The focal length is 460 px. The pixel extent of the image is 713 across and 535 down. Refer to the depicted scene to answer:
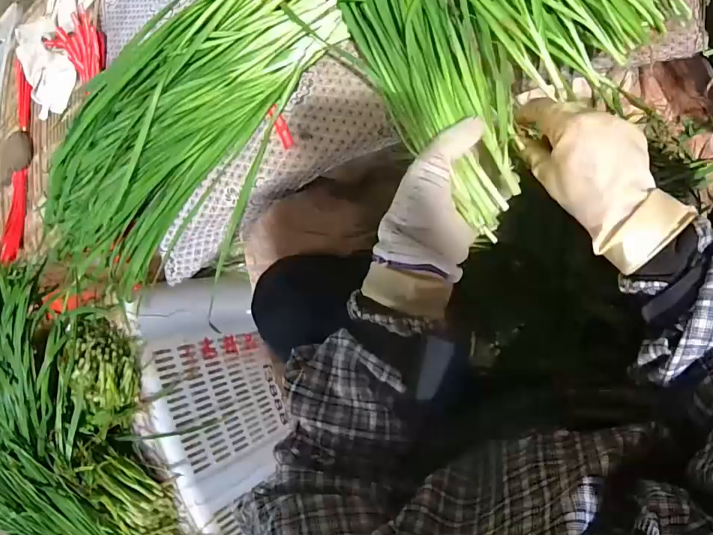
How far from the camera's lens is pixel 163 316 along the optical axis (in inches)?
23.68

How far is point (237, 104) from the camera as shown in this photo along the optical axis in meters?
0.431

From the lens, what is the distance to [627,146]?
0.275 metres

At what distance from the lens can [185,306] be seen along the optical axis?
2.098 ft

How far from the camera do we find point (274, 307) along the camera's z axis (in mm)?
422

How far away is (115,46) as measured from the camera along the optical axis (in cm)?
55.3

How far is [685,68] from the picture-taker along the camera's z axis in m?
0.532

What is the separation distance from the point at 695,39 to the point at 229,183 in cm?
51.0

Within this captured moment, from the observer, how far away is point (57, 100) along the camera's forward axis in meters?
0.604

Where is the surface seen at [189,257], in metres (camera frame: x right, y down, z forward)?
(-0.201, -0.009, 0.528)

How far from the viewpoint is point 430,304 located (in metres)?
0.350

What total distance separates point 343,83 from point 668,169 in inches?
20.50

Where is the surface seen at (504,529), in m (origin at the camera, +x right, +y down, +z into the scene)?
(0.074, 0.150, 0.220)

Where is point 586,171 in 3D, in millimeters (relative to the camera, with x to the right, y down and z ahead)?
(155, -64, 281)

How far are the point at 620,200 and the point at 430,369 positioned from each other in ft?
0.594

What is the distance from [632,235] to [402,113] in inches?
8.48
